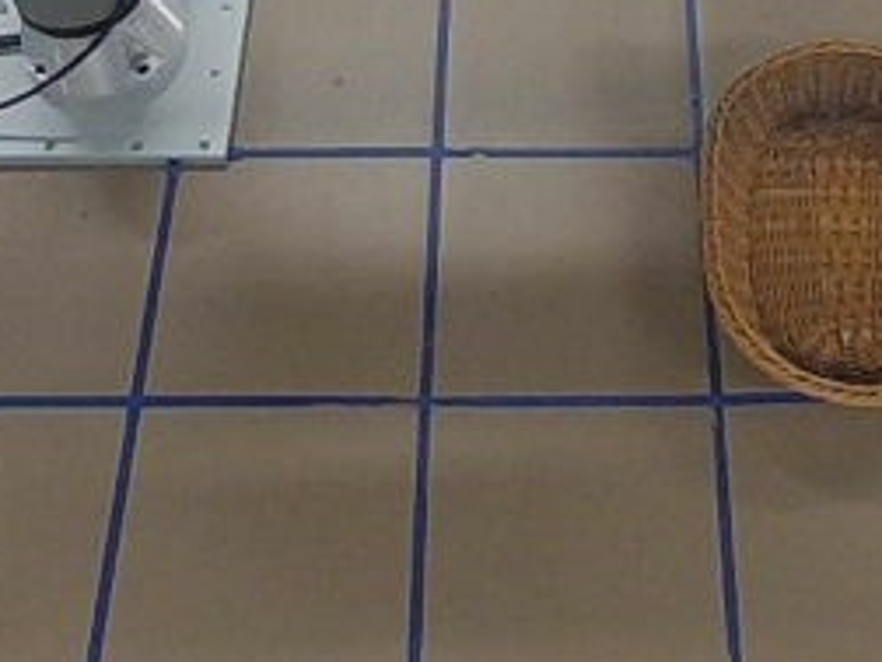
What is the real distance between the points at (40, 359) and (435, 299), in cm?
33.6
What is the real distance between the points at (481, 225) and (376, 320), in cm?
12.7
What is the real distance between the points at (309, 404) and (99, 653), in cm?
24.2
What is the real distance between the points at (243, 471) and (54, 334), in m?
0.21
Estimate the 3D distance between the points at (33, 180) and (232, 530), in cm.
39.1
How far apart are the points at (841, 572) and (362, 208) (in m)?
0.51
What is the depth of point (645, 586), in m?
0.99
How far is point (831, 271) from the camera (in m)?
1.10
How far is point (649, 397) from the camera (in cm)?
106.2
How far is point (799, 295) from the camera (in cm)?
109.1
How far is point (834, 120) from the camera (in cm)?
118.0
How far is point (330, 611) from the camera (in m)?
0.98
